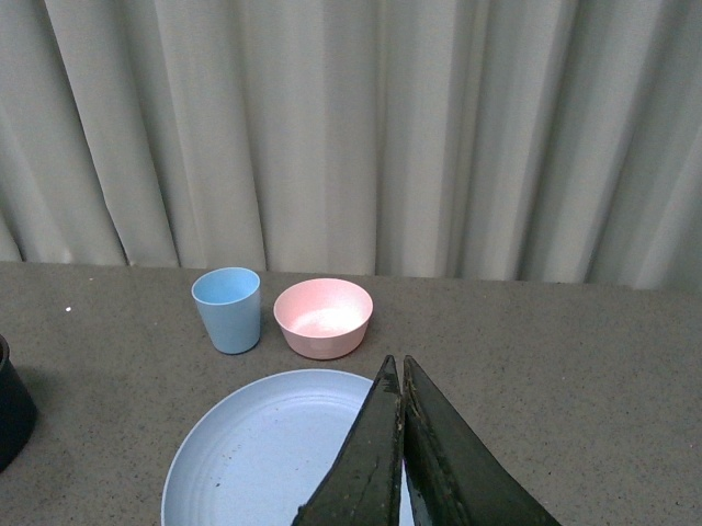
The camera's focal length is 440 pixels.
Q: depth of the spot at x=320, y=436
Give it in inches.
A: It's 16.3 in away.
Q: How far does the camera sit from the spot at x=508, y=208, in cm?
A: Its depth is about 62.5 cm.
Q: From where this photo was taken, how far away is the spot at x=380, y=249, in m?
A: Maybe 0.695 m.
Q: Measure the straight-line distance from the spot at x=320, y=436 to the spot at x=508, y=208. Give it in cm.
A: roughly 41.1 cm
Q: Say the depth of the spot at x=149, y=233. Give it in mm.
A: 675 mm, roughly.
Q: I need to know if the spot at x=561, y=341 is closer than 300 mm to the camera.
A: No.
